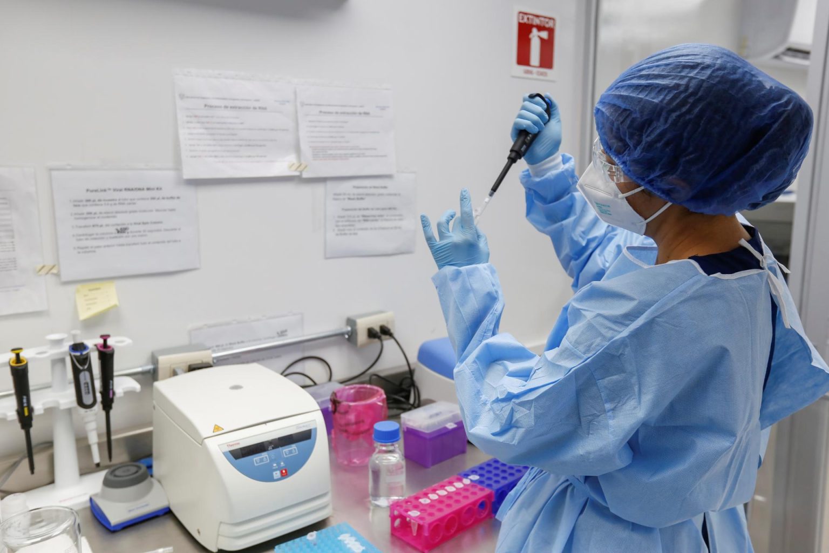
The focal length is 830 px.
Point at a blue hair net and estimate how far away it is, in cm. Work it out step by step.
Location: (704, 128)
Endpoints: (598, 103), (805, 153)
Size in the image = sqrt((805 - 598)^2 + (153 - 103)^2) = 213 px
Physical size ≈ 25.4 cm
Depth = focal length * physical size / size in the image = 830 * 25.4 / 213 = 99.0 cm
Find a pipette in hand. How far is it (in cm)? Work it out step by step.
Location: (513, 156)
Endpoints: (475, 223), (546, 99)
Size in the image = sqrt((546 - 475)^2 + (223 - 99)^2) = 143 px
Physical size ≈ 23.4 cm
Depth = focal length * physical size / size in the image = 830 * 23.4 / 143 = 135.8 cm
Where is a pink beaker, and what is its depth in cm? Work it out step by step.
Location: (357, 421)
Endpoints: (349, 464), (363, 384)
Size in the image = sqrt((363 - 349)^2 + (464 - 384)^2) = 81 px
Physical size ≈ 15.2 cm
Depth = focal length * physical size / size in the image = 830 * 15.2 / 81 = 155.8 cm
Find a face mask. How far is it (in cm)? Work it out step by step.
Location: (612, 201)
Endpoints: (581, 177), (646, 226)
Size in the image = sqrt((646 - 581)^2 + (226 - 177)^2) = 81 px
Physical size ≈ 10.7 cm
Depth = focal length * physical size / size in the image = 830 * 10.7 / 81 = 109.6 cm
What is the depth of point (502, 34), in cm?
188.4
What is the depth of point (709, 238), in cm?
105.0
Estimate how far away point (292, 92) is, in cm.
159.2
